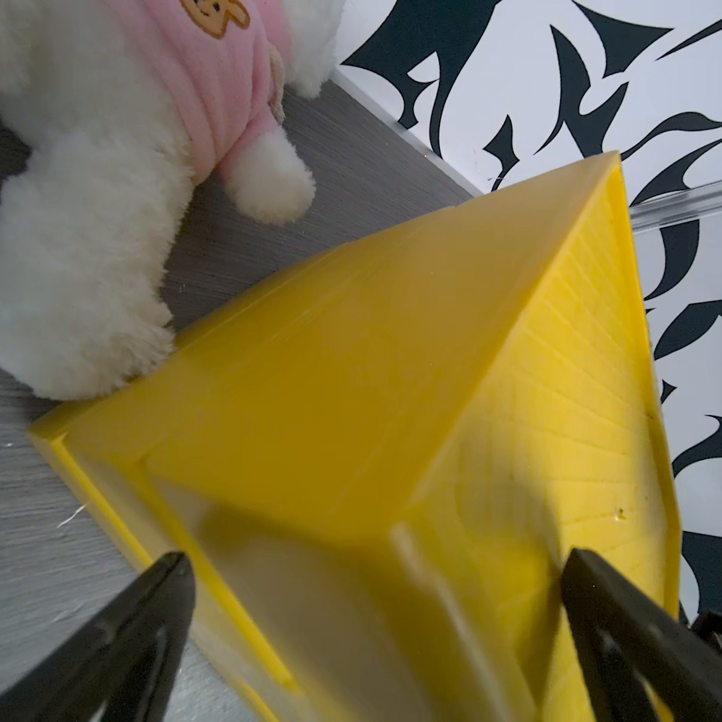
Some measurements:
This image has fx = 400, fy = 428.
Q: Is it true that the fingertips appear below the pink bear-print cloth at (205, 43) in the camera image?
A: Yes.
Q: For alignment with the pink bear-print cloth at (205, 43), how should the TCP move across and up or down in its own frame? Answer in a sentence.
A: Go 0.077 m to the left and 0.121 m up.
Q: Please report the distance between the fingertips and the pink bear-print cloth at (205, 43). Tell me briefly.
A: Roughly 0.218 m.
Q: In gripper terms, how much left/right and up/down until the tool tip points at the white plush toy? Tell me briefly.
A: 0.100 m to the left and 0.103 m up.
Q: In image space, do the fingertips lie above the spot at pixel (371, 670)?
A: Yes.
